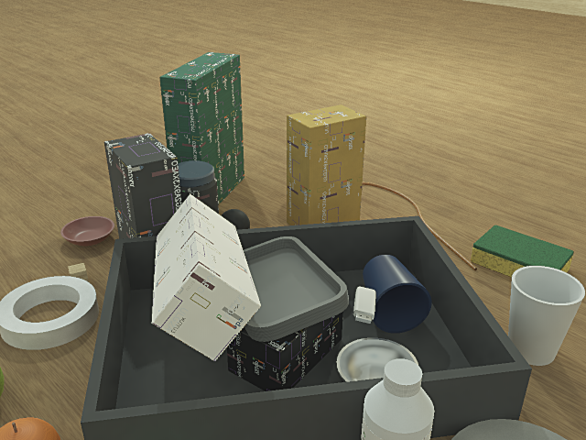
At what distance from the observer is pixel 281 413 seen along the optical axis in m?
0.52

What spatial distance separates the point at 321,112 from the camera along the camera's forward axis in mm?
868

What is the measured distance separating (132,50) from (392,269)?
155.6cm

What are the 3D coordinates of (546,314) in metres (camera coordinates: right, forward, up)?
(0.262, 0.614, -0.098)

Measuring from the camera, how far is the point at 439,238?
89.4 centimetres

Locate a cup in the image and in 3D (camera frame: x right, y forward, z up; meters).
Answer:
[398, 301], at (0.131, 0.734, -0.100)

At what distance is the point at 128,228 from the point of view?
2.569ft

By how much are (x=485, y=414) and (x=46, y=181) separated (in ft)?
2.79

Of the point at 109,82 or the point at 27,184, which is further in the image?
the point at 109,82

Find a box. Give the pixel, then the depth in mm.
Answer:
(201,280), 507 mm

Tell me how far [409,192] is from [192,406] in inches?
25.24

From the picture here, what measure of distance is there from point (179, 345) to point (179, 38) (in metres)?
1.68

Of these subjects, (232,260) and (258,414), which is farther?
(232,260)

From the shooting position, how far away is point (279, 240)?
2.427ft

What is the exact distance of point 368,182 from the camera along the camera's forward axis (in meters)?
1.06

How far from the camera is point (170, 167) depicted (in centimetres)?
73.6

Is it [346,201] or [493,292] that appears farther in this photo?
[346,201]

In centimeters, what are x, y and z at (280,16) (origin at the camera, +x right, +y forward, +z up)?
(-5.3, 252.7, 86.4)

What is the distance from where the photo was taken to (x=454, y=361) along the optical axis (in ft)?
2.16
